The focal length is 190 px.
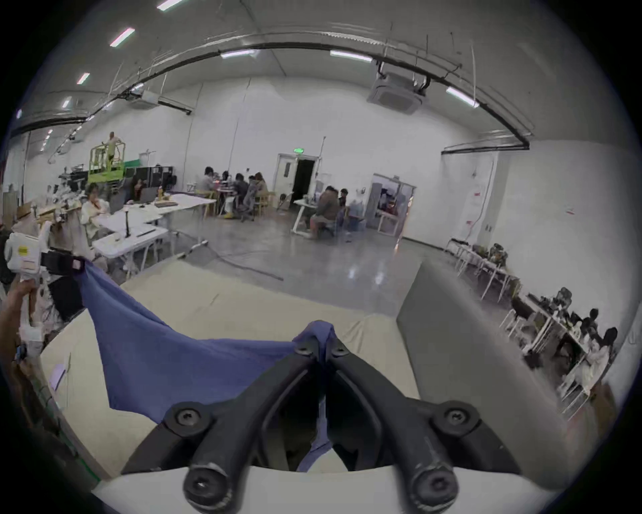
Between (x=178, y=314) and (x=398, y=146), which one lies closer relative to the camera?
(x=178, y=314)

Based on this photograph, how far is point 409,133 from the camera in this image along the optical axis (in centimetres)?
551.3

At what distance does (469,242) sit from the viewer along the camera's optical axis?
18.992 feet

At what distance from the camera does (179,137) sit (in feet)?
19.476

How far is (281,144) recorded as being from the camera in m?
6.090

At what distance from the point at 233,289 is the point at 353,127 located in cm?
679.6

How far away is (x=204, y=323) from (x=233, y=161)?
7417 mm

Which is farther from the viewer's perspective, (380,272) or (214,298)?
(380,272)

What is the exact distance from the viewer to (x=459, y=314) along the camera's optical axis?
25.88 inches

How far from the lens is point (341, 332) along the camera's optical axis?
109.1 centimetres

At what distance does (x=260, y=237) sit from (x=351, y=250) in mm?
2043

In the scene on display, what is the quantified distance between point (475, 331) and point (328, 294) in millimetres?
1920

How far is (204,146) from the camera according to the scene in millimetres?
6151

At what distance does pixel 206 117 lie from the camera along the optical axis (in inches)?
223.08

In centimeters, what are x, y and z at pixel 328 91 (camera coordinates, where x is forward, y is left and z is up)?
(520.4, -26.5, 601.0)

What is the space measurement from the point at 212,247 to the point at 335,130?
574.2 centimetres

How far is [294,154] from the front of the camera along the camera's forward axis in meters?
6.194

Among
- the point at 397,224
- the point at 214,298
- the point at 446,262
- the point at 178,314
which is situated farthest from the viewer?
the point at 397,224

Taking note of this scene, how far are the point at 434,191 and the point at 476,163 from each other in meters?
2.511

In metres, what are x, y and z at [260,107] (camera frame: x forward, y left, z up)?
(5.549, 2.280, 5.676)

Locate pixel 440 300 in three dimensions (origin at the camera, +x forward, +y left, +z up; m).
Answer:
(0.830, -0.609, -0.221)

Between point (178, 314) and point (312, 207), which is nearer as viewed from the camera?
point (178, 314)

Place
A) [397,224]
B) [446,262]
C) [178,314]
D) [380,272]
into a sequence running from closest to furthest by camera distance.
[178,314] → [380,272] → [446,262] → [397,224]
